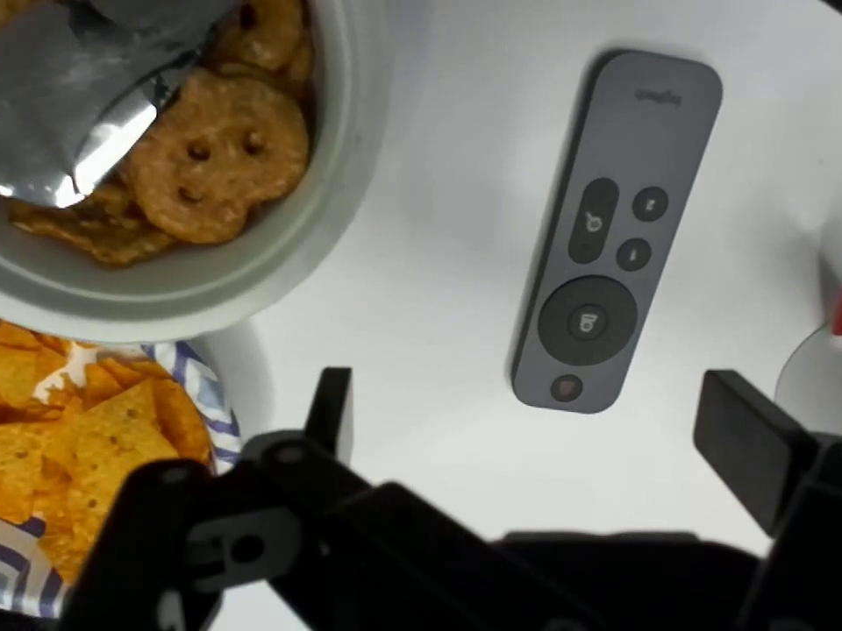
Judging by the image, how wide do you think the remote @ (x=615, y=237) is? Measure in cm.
5
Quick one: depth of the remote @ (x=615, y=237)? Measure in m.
0.24
